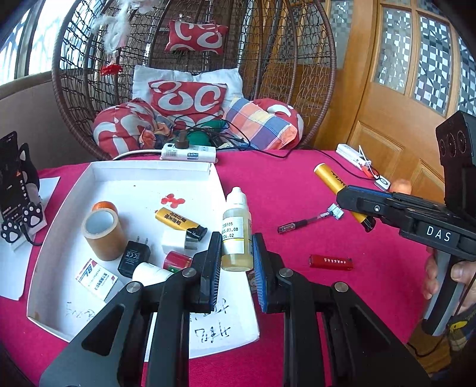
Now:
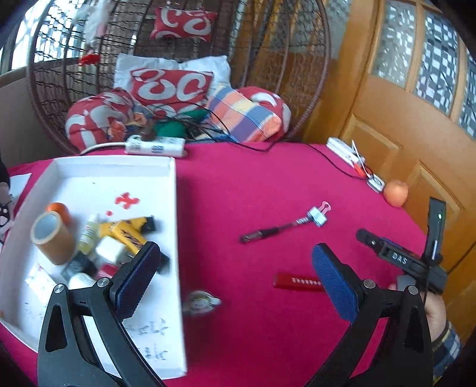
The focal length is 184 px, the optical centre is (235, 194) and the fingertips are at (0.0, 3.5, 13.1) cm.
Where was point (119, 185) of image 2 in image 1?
[161, 188]
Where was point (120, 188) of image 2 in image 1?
[163, 190]
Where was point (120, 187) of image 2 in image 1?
[163, 189]
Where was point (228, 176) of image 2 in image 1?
[257, 180]
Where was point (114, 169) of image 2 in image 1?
[154, 173]
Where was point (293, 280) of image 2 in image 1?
[325, 260]
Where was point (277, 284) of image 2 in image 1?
[313, 264]
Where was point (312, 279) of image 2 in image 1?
[339, 259]
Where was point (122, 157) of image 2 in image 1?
[162, 162]
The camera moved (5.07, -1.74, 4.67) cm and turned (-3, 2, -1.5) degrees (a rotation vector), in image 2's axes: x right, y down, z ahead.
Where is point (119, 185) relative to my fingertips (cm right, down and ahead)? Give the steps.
Match in image 1: (161, 188)
Lens distortion: too large to triangulate
Depth by eye ≈ 26.7 cm
Right of the camera ≈ -19.8 cm
Down from the camera ≈ -1.5 cm
From the fingertips = (right, down, depth) − fingertips = (-19.8, -1.5, 26.7) − (0.0, 3.5, 13.1) = (-19.8, -5.0, 13.6) cm
Is that point where the fingertips would close? no
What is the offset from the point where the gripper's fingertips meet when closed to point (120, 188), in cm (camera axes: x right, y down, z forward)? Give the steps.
Match in image 1: (163, 190)
Lens distortion: too large to triangulate
Depth by eye ≈ 26.3 cm
Right of the camera ≈ -19.2 cm
Down from the camera ≈ -1.0 cm
From the fingertips = (right, down, depth) − fingertips = (-19.2, -1.0, 26.3) − (0.0, 3.5, 13.1) = (-19.2, -4.5, 13.2) cm
Is that point where the fingertips would close? no
